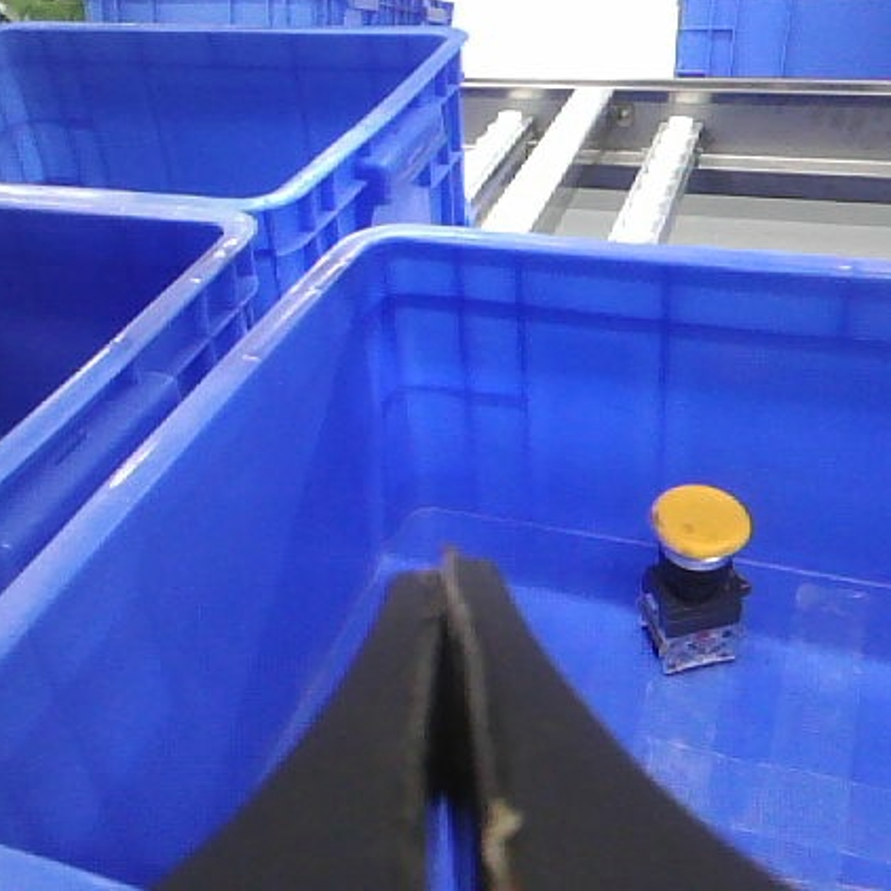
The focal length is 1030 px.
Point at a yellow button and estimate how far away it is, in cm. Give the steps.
Position in the image: (699, 522)
Opposite edges: (653, 521), (750, 521)
Size in the image = 750 - 653 = 97 px
True size ≈ 3.7 cm
Depth = focal length * true size / size in the image = 1030 * 3.7 / 97 = 39.3 cm
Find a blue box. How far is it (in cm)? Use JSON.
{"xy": [58, 108], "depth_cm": 86.2}
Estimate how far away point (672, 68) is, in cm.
123.6
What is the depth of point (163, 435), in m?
0.340
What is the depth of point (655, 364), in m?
0.437
